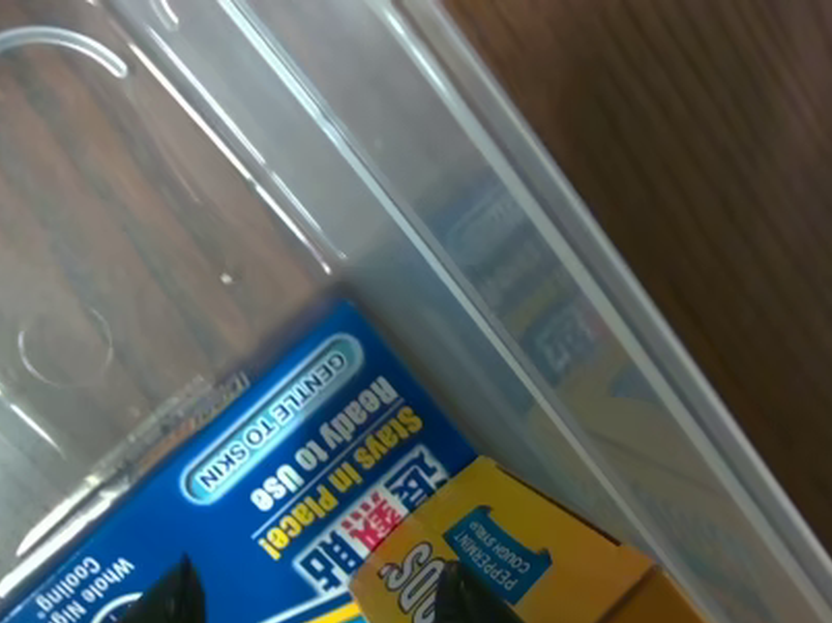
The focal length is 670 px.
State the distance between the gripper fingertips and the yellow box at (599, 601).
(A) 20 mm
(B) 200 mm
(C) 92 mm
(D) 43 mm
D
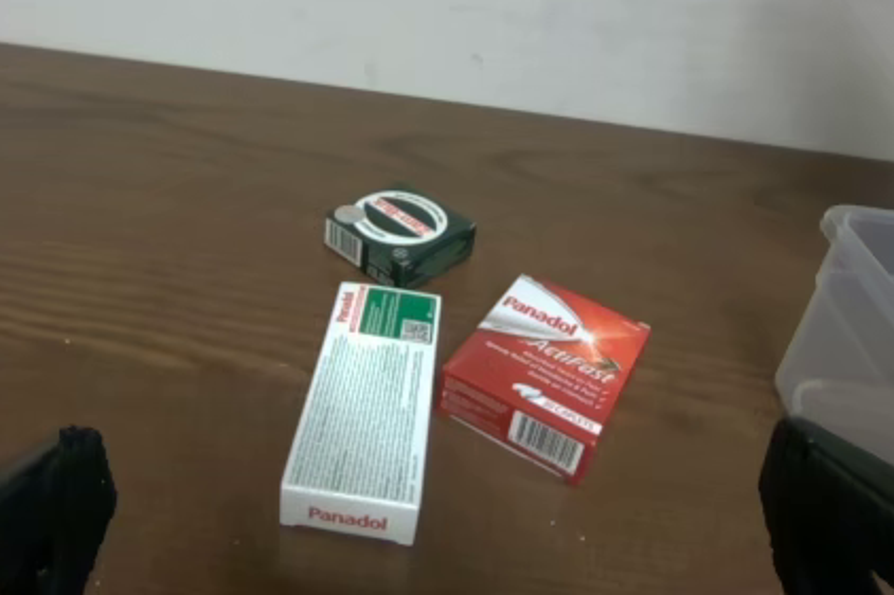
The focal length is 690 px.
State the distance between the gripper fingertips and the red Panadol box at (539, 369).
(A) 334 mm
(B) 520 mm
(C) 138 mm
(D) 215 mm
D
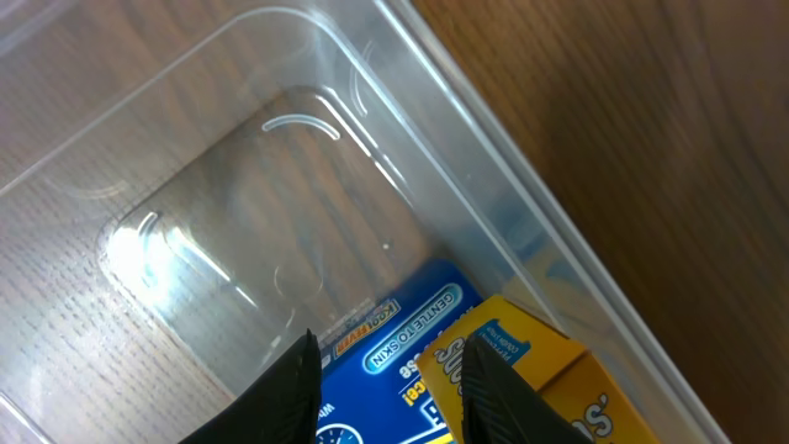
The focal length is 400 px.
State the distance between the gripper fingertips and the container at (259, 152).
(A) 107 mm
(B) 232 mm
A
